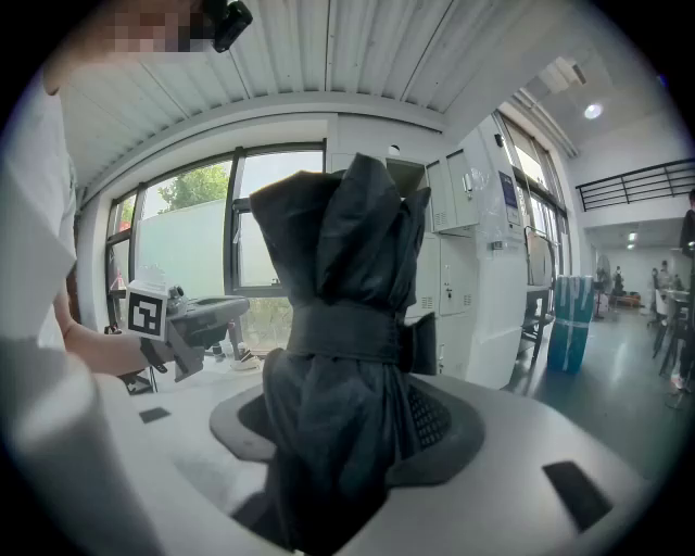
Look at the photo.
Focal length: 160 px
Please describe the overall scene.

The photo shows a bright indoor space with large windows, pale lockers and a corrugated ceiling, seen through a wide-angle lens. A bundle of dark fabric fastened with a band stands in the foreground, and a person in a white top is on the left. On the right, the room extends into a larger area with a grey floor and several people in the distance.

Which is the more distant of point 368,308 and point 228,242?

Point 228,242

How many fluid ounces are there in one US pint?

There are 16 US fluid ounces in one US pint.

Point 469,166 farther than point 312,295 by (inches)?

19.4 inches

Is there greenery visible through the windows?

Yes, there is.

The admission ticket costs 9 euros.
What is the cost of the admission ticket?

9 euros

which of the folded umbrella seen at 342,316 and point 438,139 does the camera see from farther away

Point 438,139

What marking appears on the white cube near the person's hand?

The cube bears a black-and-white square pattern resembling a fiducial marker.

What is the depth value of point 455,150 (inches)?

24.2 inches

